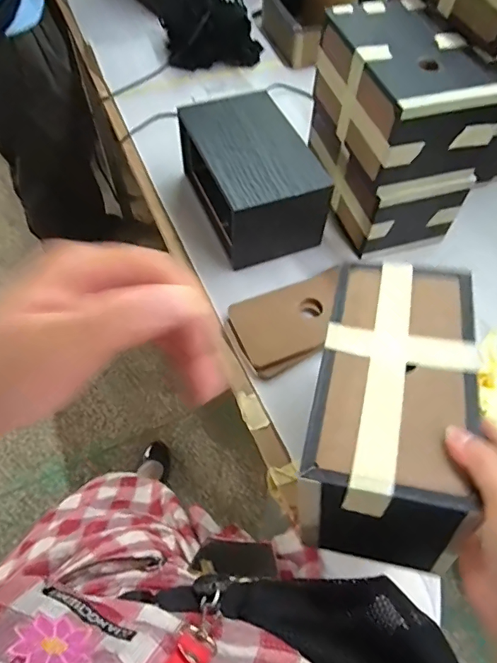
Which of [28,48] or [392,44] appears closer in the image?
[392,44]

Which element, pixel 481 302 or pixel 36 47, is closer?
pixel 481 302

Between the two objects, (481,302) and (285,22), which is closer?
(481,302)

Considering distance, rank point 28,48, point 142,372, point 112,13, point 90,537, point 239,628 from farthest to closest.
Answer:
point 142,372 → point 112,13 → point 28,48 → point 90,537 → point 239,628

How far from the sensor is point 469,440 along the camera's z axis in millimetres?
281

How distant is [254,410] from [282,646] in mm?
260

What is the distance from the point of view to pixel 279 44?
886mm

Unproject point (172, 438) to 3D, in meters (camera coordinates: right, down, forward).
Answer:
(-0.200, 0.284, 1.226)

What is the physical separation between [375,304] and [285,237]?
0.841 ft

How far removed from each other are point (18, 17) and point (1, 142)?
247 millimetres

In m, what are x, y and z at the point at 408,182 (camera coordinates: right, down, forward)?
(0.191, -0.178, 0.546)

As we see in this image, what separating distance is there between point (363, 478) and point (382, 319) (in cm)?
13.8

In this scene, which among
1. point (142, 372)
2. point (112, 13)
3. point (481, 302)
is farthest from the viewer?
point (142, 372)

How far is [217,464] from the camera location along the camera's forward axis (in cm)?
119.0

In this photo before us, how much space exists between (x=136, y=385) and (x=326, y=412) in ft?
3.44

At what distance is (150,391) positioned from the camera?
4.237ft

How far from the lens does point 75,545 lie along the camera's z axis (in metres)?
0.48

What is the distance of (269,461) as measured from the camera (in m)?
0.50

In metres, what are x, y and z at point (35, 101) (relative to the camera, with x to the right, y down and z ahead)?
(-0.434, -0.469, 0.945)

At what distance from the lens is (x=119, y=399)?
1.28 meters

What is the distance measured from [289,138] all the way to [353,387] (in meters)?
0.39

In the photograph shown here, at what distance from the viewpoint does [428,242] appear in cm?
64.7

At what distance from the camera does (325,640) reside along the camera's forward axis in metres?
0.33
